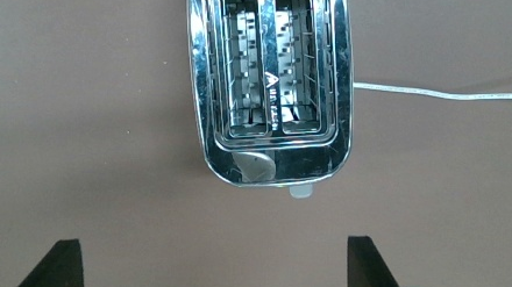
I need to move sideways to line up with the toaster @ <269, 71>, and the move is 37 mm right.
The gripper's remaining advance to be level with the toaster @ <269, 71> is 278 mm.
